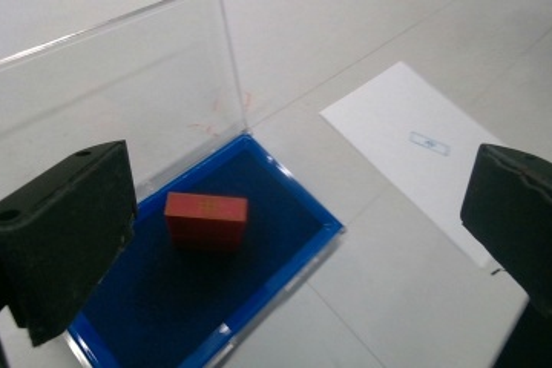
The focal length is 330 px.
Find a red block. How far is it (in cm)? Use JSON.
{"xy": [204, 218], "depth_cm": 13.7}
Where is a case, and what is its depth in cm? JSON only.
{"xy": [132, 80], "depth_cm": 23.0}
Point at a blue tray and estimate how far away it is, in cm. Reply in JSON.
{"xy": [175, 301], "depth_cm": 15.5}
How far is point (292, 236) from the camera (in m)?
0.180
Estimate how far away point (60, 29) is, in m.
0.243
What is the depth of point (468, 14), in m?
0.353
